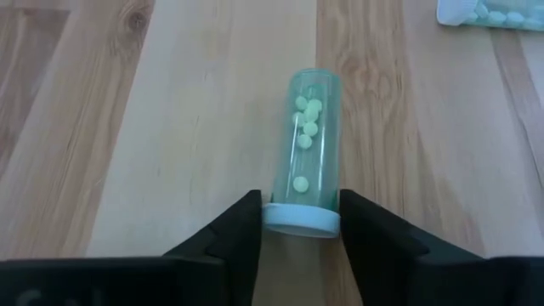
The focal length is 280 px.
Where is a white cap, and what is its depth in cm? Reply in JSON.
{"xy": [293, 219], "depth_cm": 9.0}
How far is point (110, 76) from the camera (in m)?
0.130
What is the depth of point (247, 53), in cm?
13.4
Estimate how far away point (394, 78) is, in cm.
12.8
